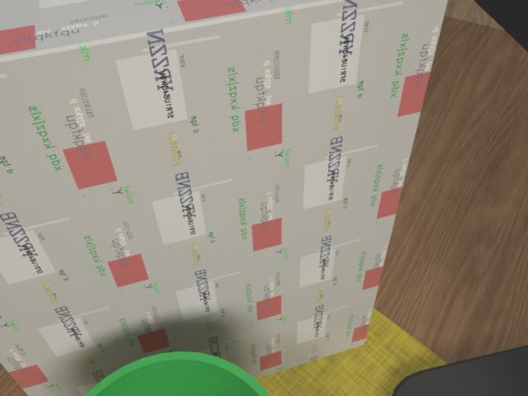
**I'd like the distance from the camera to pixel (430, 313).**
31.3 cm

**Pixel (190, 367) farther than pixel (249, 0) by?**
5.4 cm

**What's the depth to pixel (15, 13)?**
13.8 cm

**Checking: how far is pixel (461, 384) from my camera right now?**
27.2 cm

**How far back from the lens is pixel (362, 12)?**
14.4 cm

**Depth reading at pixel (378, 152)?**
18.7 cm

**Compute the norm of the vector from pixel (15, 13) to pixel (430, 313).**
26.5 cm

